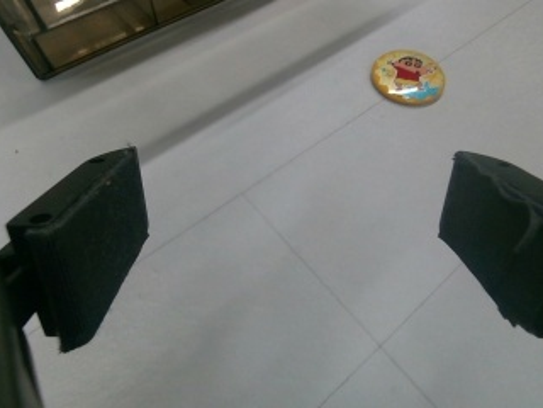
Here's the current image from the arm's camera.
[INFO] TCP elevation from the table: 2.6 inches
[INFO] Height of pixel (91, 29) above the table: 0.7 inches
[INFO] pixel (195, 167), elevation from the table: 0.0 inches
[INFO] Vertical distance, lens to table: 6.2 inches
